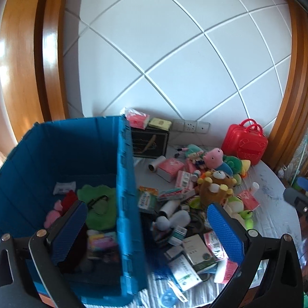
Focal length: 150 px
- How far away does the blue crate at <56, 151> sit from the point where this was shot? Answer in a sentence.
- Seen from the camera, the blue crate at <56, 151> lies at a depth of 561 millimeters.
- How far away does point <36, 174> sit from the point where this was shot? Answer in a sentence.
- Seen from the camera, point <36, 174> lies at a depth of 432 millimeters.
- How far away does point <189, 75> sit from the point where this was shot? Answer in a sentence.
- Seen from the camera, point <189, 75> lies at a depth of 675 millimeters.
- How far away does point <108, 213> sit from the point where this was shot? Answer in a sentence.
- Seen from the camera, point <108, 213> lies at a depth of 484 millimeters.
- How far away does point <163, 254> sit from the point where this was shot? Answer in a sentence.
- Seen from the camera, point <163, 254> lies at a depth of 367 millimeters.
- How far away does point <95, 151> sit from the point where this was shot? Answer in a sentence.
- Seen from the camera, point <95, 151> lies at a depth of 597 millimeters.
